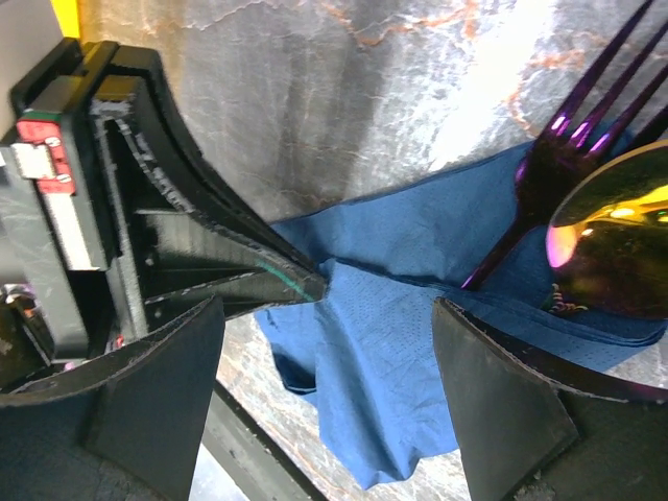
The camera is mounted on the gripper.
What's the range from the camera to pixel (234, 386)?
Around 32.6 centimetres
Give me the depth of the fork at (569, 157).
Around 11.2 centimetres
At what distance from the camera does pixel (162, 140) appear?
Around 12.3 centimetres
